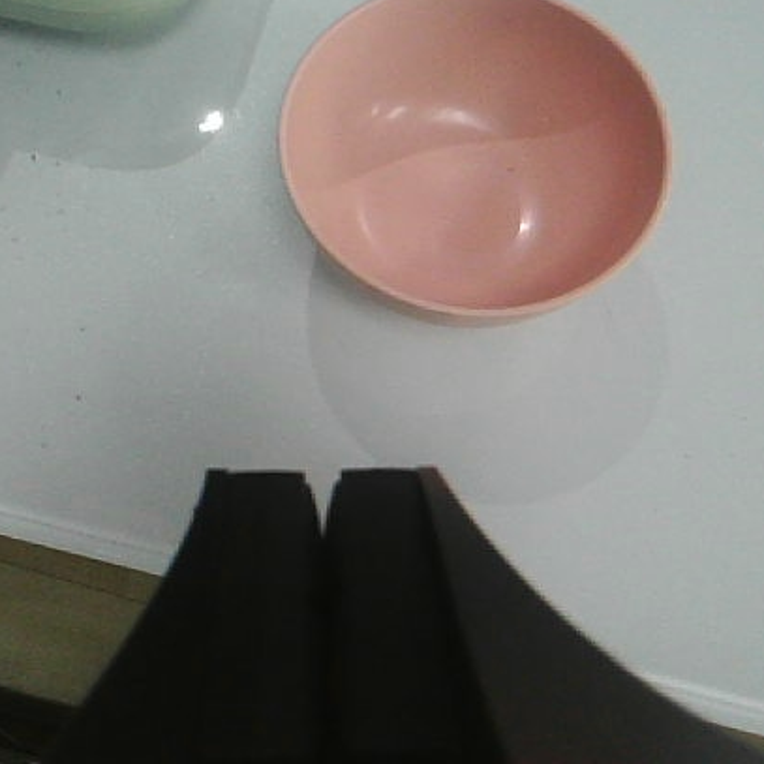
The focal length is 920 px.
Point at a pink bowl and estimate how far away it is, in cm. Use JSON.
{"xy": [475, 149], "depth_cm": 37.1}
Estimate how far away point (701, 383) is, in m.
0.34
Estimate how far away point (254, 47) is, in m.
0.41
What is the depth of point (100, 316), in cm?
35.5
